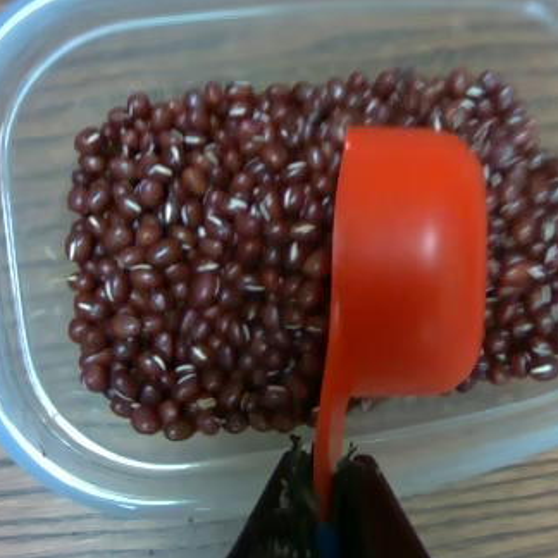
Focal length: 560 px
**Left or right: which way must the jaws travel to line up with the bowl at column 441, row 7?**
Right

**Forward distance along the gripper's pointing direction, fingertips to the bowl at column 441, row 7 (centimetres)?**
Roughly 15.3 cm

